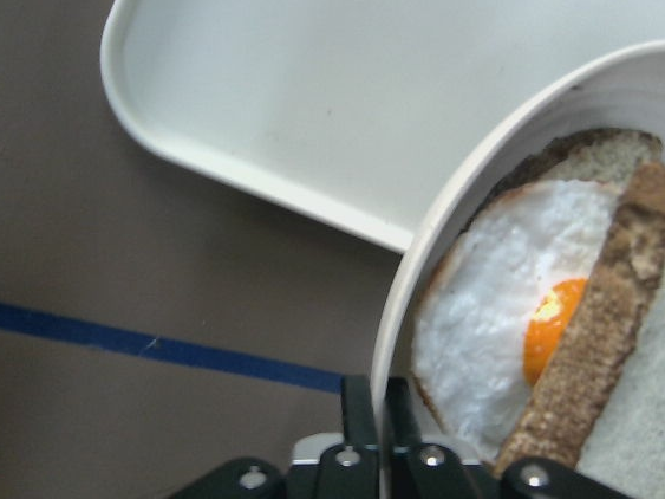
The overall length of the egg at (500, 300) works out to 7.9 cm.
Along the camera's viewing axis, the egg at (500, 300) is 15.8 cm out.
